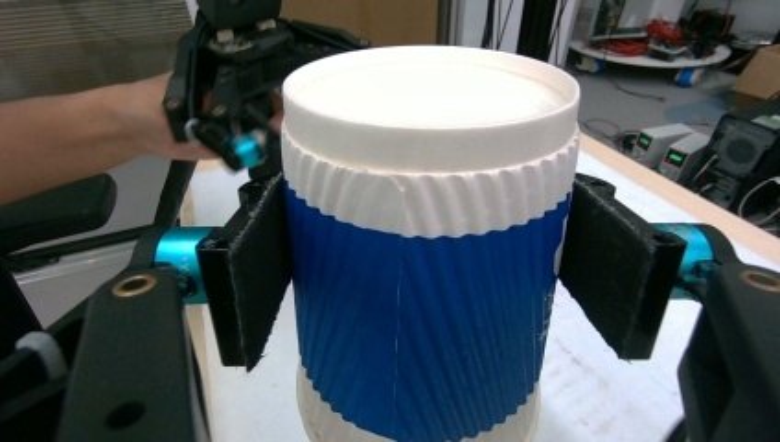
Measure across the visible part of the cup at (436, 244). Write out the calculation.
True size ~ 5.8 cm
Edges: (291, 244), (562, 244)
Apparent size = 562 - 291 = 271 px
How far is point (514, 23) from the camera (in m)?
1.402
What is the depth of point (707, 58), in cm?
244.7
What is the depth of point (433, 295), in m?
0.073
